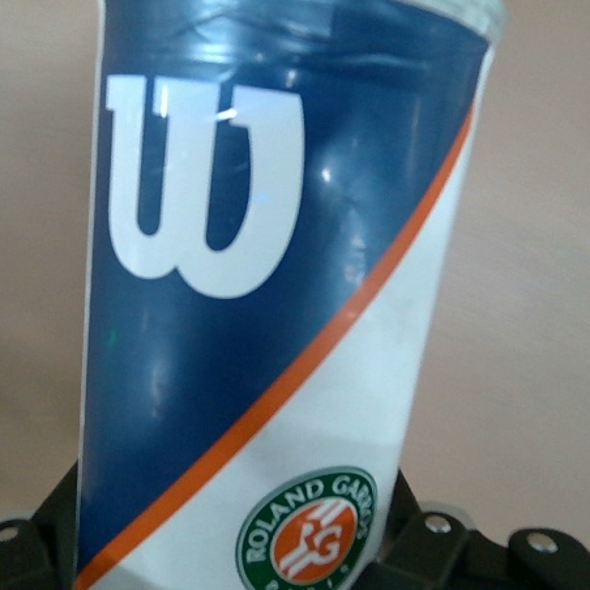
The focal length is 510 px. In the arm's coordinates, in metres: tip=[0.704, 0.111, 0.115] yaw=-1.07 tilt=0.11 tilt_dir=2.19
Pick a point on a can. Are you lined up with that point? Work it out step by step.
Can: pixel (286, 106)
Where the gripper would land: (270, 364)
Error right in the image ≈ 0.021 m
Error up in the image ≈ 0.097 m
Image right, in the arm's axes = (cos(yaw), sin(yaw)) = (cos(-1.07), sin(-1.07)) = (0.480, -0.877)
Image up, in the arm's axes = (-sin(yaw), cos(yaw)) = (0.877, 0.480)
Move = error right × image right + error up × image up = 0.021 × (0.480, -0.877) + 0.097 × (0.877, 0.480) = (0.095, 0.028) m
Target = tip + move = (0.704, 0.111) + (0.095, 0.028) = (0.799, 0.139) m
Distance to move = √(0.095² + 0.028²) = 0.099 m
Lined up (within 0.02 m)? 0.099 ≥ 0.02, so no
